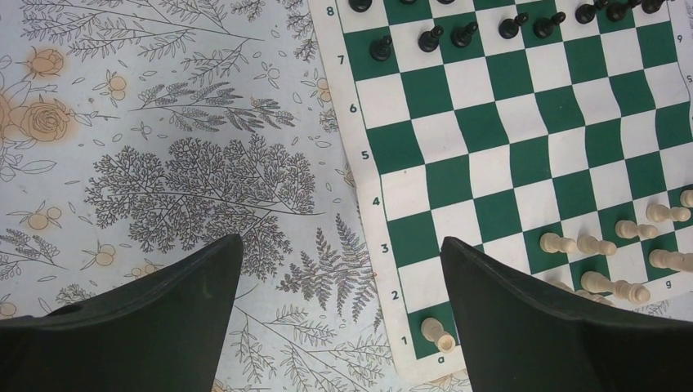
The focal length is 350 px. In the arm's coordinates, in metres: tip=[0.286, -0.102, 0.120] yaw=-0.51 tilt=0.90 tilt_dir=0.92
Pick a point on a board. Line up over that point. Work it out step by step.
Board: pixel (516, 138)
Where the gripper would land: (318, 227)
Error right in the picture: about 0.161 m
Error up in the picture: about 0.072 m
Picture right, in the arm's axes = (cos(yaw), sin(yaw)) = (cos(-0.51), sin(-0.51)) = (0.873, -0.488)
Picture up, in the arm's axes = (-sin(yaw), cos(yaw)) = (0.488, 0.873)
Move = error right * picture right + error up * picture up = 0.161 * (0.873, -0.488) + 0.072 * (0.488, 0.873) = (0.176, -0.016) m
Goal = tip + move = (0.286, -0.102) + (0.176, -0.016) = (0.462, -0.118) m
Distance to move = sqrt(0.176^2 + (-0.016)^2) = 0.177 m
Lined up already (within 0.02 m)? 0.177 >= 0.02, so no
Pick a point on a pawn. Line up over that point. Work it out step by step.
Pawn: pixel (462, 33)
Where the gripper would land: (318, 227)
Error right in the picture: about 0.110 m
Error up in the picture: about 0.151 m
Picture right, in the arm's axes = (cos(yaw), sin(yaw)) = (cos(-0.51), sin(-0.51)) = (0.873, -0.488)
Picture up, in the arm's axes = (-sin(yaw), cos(yaw)) = (0.488, 0.873)
Move = error right * picture right + error up * picture up = 0.110 * (0.873, -0.488) + 0.151 * (0.488, 0.873) = (0.170, 0.078) m
Goal = tip + move = (0.286, -0.102) + (0.170, 0.078) = (0.456, -0.024) m
Distance to move = sqrt(0.170^2 + 0.078^2) = 0.187 m
Lined up already (within 0.02 m)? 0.187 >= 0.02, so no
